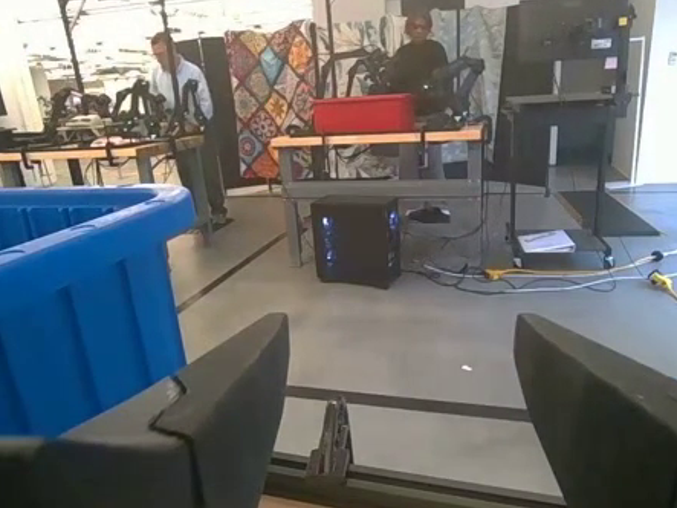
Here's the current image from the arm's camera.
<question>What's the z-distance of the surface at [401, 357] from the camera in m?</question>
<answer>2.17 meters or so.</answer>
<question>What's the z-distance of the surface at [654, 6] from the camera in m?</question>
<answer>4.21 meters or so.</answer>
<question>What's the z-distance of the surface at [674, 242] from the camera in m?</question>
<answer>3.24 meters or so.</answer>
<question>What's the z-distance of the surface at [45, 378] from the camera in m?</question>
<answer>0.20 meters or so.</answer>
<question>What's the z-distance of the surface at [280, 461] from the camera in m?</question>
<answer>0.34 meters or so.</answer>
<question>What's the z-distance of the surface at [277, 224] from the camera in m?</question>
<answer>4.45 meters or so.</answer>
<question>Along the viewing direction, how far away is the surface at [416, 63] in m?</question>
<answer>About 3.34 meters from the camera.</answer>
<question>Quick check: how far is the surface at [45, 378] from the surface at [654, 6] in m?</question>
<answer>Around 5.43 meters, point to point.</answer>
